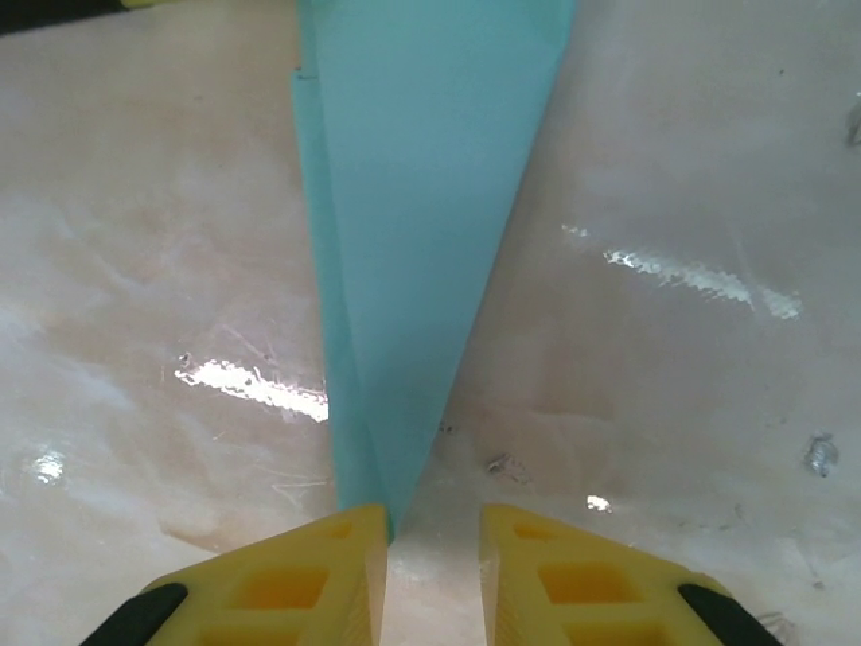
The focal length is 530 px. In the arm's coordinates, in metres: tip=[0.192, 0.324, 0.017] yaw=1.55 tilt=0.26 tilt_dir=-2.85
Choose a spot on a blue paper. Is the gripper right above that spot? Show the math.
Blue paper: at (420, 94)
Where the gripper would land: (438, 499)
Offset right in the picture ≈ -0.003 m
Offset up in the picture ≈ 0.073 m
Picture right, in the arm's axes = (cos(yaw), sin(yaw)) = (cos(1.55), sin(1.55)) = (0.021, 1.000)
Picture up, in the arm's axes = (-sin(yaw), cos(yaw)) = (-1.000, 0.021)
Move = offset right · picture right + offset up · picture up = -0.003 · (0.021, 1.000) + 0.073 · (-1.000, 0.021) = (-0.073, -0.001) m
New position = tip + move = (0.192, 0.324) + (-0.073, -0.001) = (0.119, 0.323) m
Length of the move = √((-0.073)² + (-0.001)²) = 0.073 m
Lined up (within 0.02 m)? 0.073 ≥ 0.02, so no
